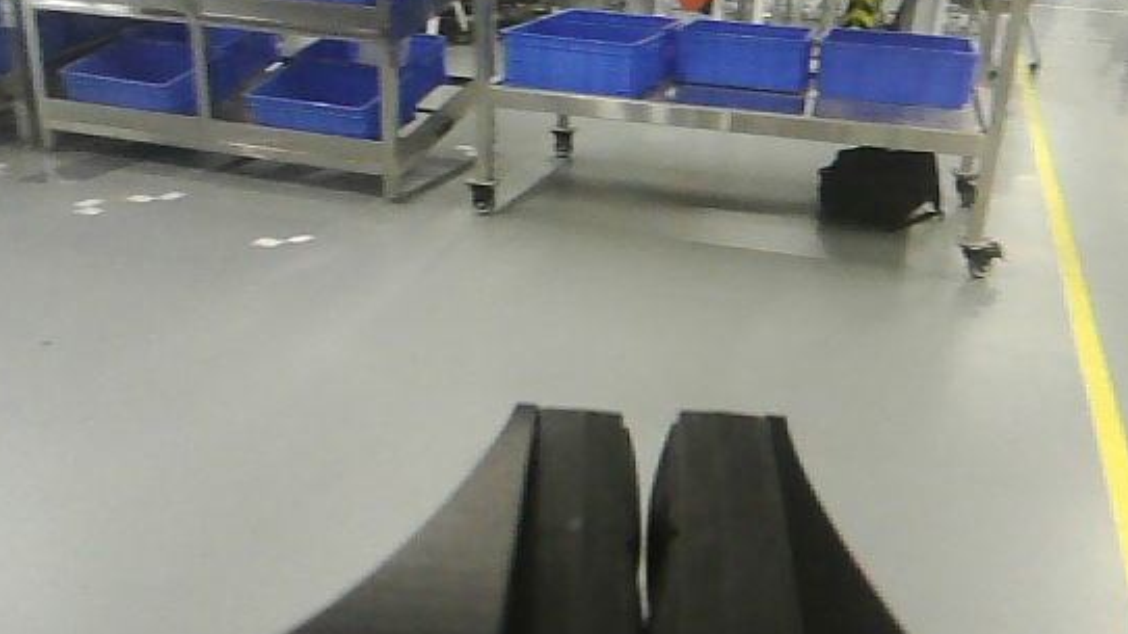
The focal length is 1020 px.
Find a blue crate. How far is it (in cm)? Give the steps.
Location: (879, 67)
Edges: (822, 62), (975, 74)
Size in the image = √((975 − 822)² + (74 − 62)²) = 153 px
Physical size ≈ 41.4 cm
Depth = focal length × physical size / size in the image = 1020 × 41.4 / 153 = 276.0 cm
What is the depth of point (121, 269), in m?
2.464
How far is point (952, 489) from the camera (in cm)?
174.8
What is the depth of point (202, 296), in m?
2.340
